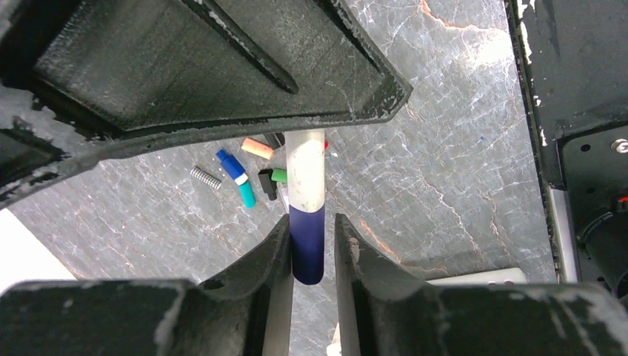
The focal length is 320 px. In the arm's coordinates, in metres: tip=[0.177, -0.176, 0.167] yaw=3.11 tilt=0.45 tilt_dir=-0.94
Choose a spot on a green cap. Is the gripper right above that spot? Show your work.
Green cap: pixel (278, 176)
Spot straight below the gripper: (367, 111)
Offset right in the image: about -0.084 m
Offset up in the image: about -0.072 m
Image right, in the arm's axes = (cos(yaw), sin(yaw)) = (cos(3.11), sin(3.11)) = (-1.000, 0.032)
Image up, in the arm's axes = (-sin(yaw), cos(yaw)) = (-0.032, -1.000)
Move = offset right * image right + offset up * image up = -0.084 * (-1.000, 0.032) + (-0.072) * (-0.032, -1.000) = (0.086, 0.069) m
Goal = tip + move = (0.177, -0.176) + (0.086, 0.069) = (0.263, -0.107) m
Length of the move = sqrt(0.086^2 + 0.069^2) = 0.110 m
Lined up (within 0.02 m)? 0.110 >= 0.02, so no
